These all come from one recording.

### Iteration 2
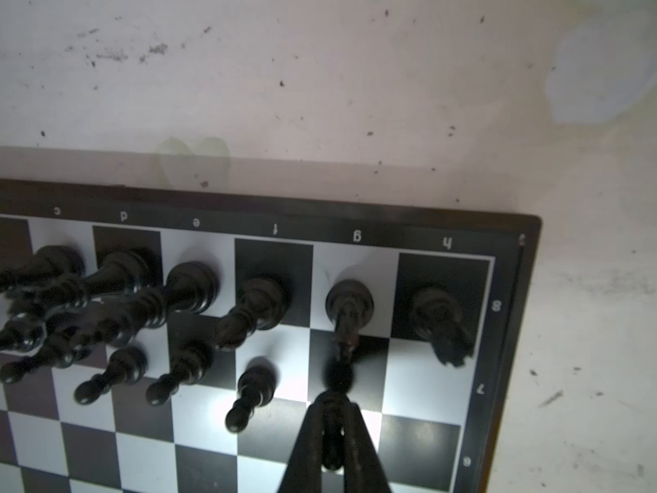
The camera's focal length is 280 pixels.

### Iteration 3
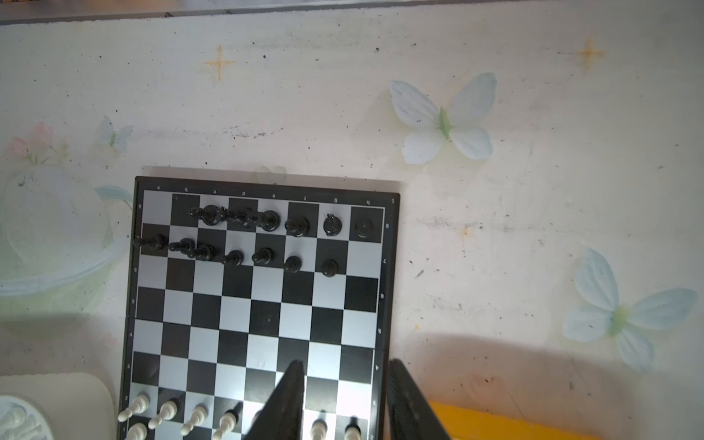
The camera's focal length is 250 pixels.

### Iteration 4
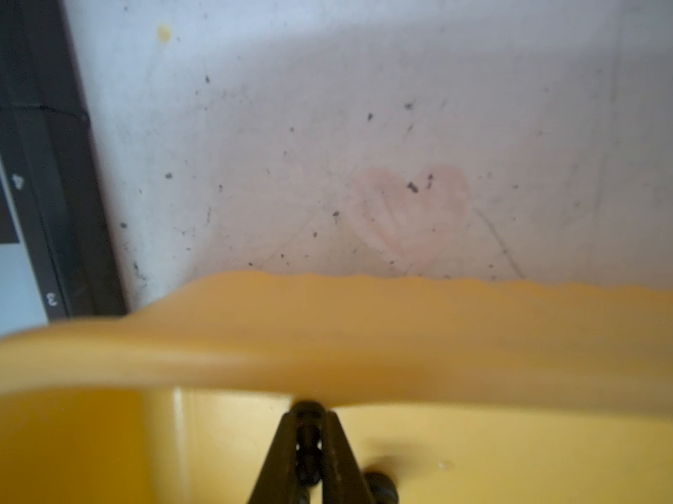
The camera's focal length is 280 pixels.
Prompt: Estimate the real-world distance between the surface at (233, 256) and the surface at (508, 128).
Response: Roughly 9.1 cm in a straight line.

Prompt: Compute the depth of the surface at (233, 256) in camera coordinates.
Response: 9.3 cm.

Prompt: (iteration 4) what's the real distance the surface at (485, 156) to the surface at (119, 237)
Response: Roughly 11.9 cm in a straight line.

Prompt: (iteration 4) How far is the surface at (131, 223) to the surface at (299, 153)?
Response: Approximately 6.0 cm.

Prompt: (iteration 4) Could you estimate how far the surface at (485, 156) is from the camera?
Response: Close to 9.0 cm.

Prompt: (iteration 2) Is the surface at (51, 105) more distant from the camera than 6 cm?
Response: Yep

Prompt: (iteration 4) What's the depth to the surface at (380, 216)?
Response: I'd estimate 9.2 cm.

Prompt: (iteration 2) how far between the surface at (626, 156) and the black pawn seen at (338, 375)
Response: Somewhere around 13.1 cm.

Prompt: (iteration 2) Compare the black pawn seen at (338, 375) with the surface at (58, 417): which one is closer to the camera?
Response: It looks like the black pawn seen at (338, 375) is nearer.

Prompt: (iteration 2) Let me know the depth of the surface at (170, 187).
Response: Roughly 12.8 cm.

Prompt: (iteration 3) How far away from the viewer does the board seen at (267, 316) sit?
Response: Somewhere near 25.0 cm.

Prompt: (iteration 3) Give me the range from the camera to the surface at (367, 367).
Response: Close to 24.0 cm.

